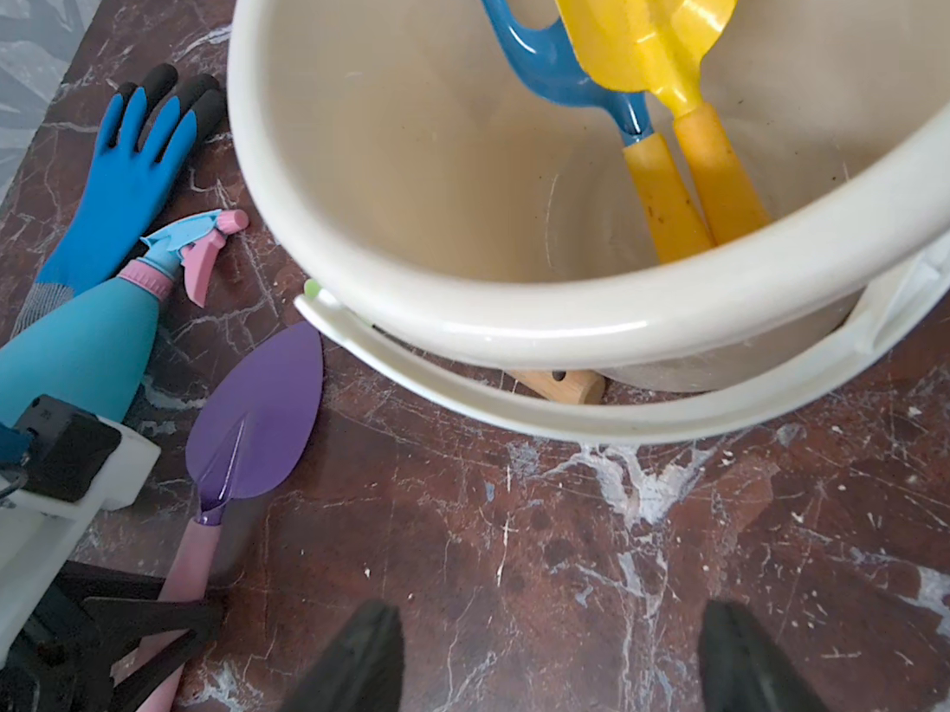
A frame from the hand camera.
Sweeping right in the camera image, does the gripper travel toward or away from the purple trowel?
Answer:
Away from
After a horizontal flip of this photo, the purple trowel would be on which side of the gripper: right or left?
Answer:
Right
